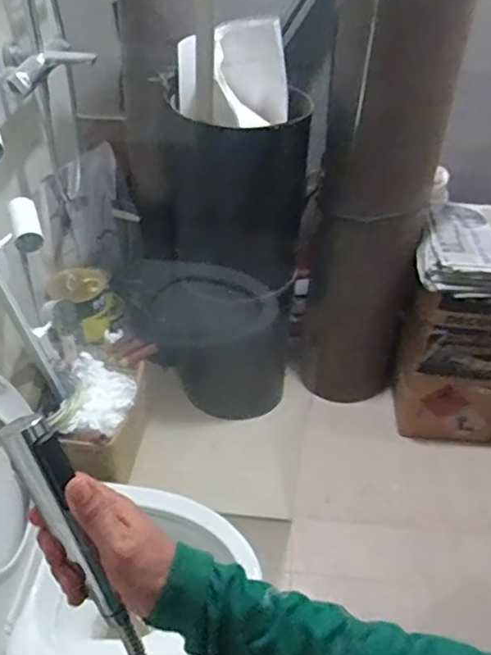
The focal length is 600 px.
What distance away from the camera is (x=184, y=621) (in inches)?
15.61

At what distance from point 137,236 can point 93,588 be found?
1.406 meters

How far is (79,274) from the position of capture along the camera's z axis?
1824 mm

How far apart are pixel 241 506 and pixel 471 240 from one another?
967 mm

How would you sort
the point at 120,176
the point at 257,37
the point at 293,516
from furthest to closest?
the point at 120,176 → the point at 293,516 → the point at 257,37

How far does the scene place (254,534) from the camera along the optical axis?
63.01 inches

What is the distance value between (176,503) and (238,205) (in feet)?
3.171

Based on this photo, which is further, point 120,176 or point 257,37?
point 120,176

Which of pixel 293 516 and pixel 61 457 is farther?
pixel 293 516

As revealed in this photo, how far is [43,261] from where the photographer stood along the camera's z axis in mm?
1771

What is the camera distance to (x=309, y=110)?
146.3cm

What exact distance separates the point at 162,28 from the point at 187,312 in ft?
2.501

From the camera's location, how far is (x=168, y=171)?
1766 millimetres

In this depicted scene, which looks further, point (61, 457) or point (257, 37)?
point (257, 37)

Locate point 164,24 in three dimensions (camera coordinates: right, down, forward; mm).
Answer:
(-195, -718, 1449)

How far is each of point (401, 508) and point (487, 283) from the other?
0.653 meters

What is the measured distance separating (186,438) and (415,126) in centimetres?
105.1

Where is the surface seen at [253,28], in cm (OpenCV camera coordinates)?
(1.6, -67.9, 140.2)

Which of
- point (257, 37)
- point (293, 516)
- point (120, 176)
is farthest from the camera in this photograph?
point (120, 176)

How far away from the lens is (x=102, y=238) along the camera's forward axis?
188.8 centimetres

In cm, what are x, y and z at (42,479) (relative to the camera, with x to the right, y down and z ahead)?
(-13.6, 10.3, 39.1)

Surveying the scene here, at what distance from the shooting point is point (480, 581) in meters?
1.446

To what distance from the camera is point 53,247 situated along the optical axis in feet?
5.834
